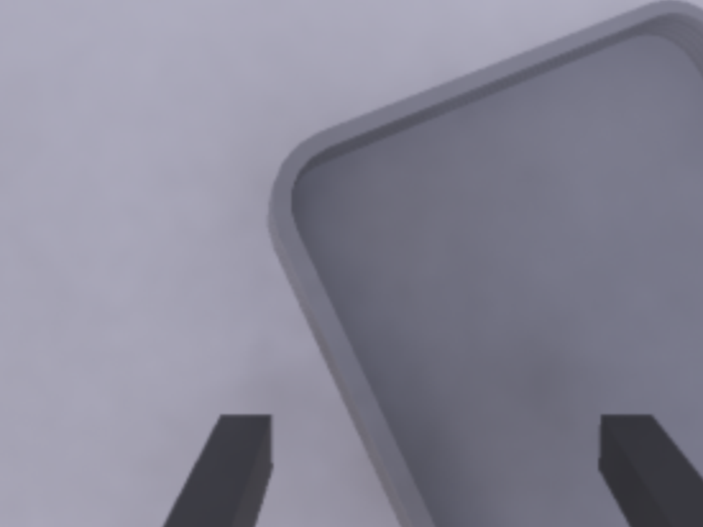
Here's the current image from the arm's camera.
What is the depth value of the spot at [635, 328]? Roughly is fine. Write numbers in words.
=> Nine inches.
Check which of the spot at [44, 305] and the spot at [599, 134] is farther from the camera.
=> The spot at [599, 134].
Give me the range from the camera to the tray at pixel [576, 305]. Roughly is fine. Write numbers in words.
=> Nine inches.
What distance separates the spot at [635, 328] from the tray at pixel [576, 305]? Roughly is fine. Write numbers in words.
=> One inch.
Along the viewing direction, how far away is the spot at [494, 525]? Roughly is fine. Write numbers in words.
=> Nine inches.
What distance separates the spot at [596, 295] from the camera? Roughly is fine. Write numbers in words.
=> Nine inches.
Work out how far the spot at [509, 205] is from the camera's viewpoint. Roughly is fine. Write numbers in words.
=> Nine inches.
